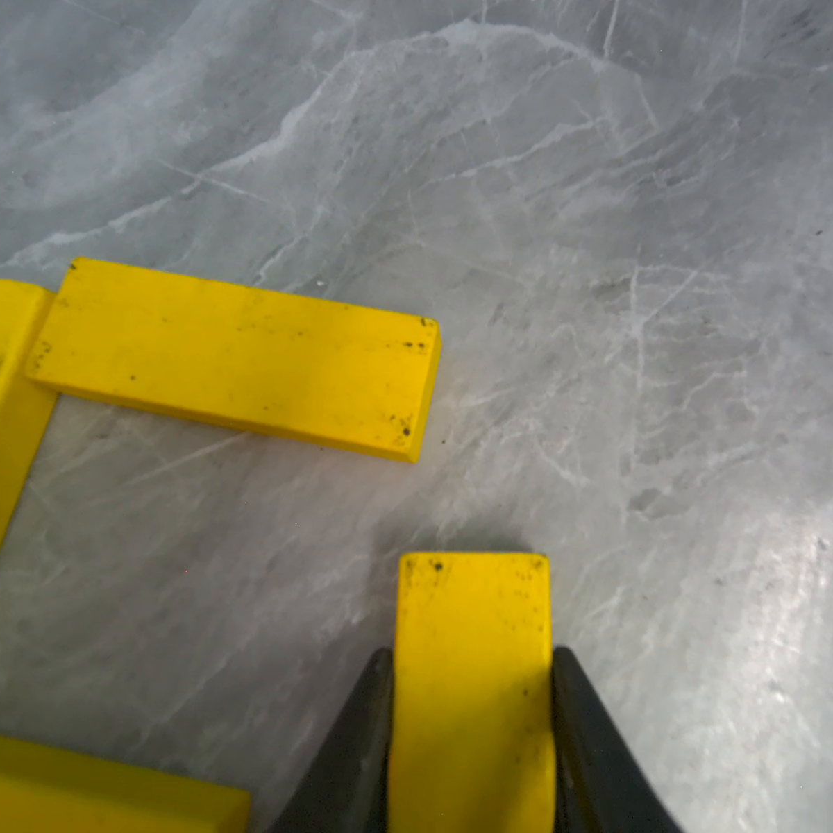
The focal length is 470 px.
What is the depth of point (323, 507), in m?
0.110
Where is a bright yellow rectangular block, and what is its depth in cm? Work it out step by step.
Location: (209, 351)
Endpoints: (48, 318), (431, 393)
Size in pixels = √((431 − 48)² + (393 − 318)²) = 390 px
Real size ≈ 9.1 cm
Distance = focal length × real size ÷ size in pixels = 470 × 9.1 ÷ 390 = 11.0 cm
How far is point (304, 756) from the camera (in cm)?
9.7
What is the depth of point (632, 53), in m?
0.142
